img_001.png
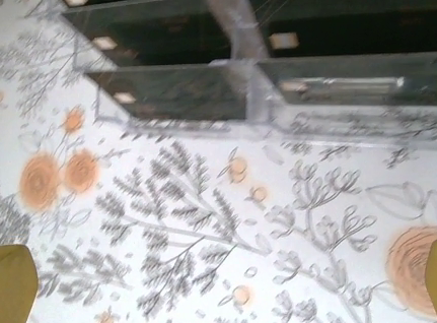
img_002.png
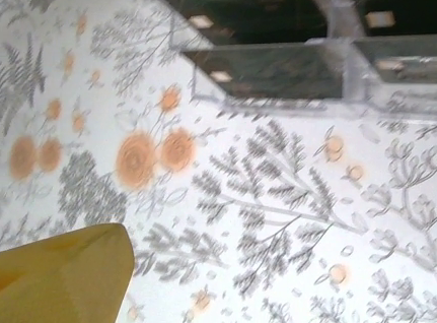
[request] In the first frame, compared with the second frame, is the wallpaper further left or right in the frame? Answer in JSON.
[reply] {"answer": "left"}
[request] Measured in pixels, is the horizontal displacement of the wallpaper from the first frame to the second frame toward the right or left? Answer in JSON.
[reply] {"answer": "right"}
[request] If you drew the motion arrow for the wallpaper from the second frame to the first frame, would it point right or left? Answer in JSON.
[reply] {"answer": "left"}
